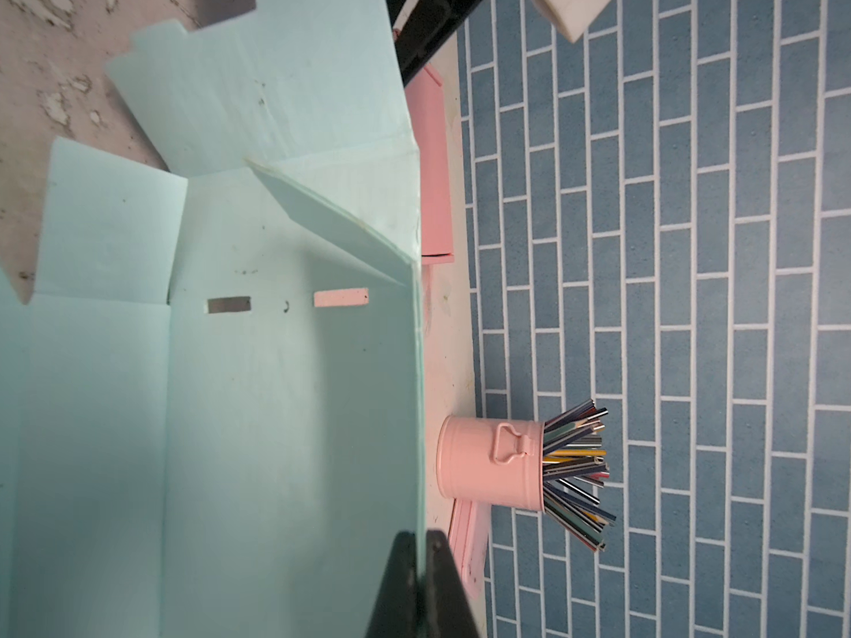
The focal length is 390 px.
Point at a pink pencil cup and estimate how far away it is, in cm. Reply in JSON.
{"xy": [488, 450], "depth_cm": 43.0}
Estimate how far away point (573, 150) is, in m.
0.56
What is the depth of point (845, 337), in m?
0.47
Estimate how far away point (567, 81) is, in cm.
55.1
